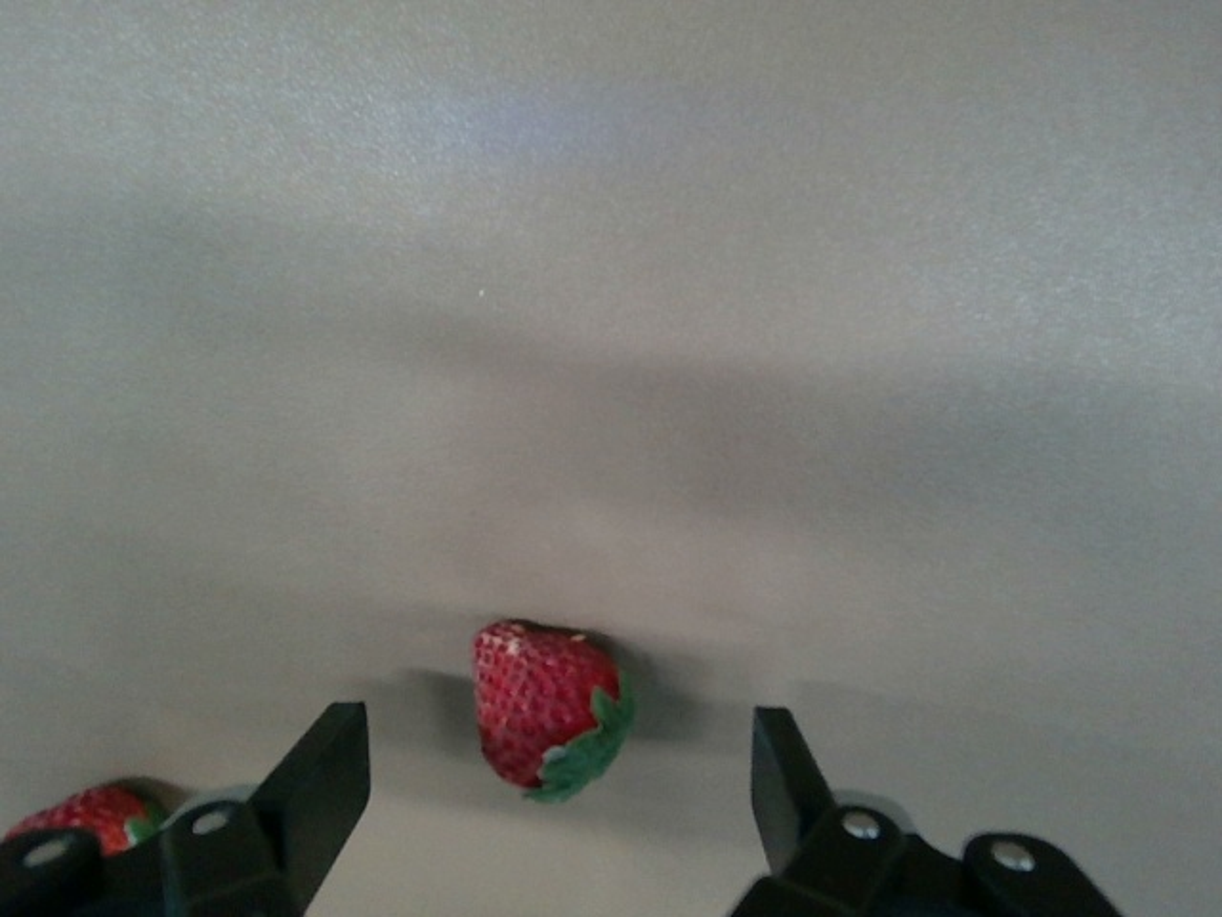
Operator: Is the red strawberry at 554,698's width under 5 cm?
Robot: yep
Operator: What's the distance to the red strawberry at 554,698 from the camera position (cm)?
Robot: about 14.8 cm
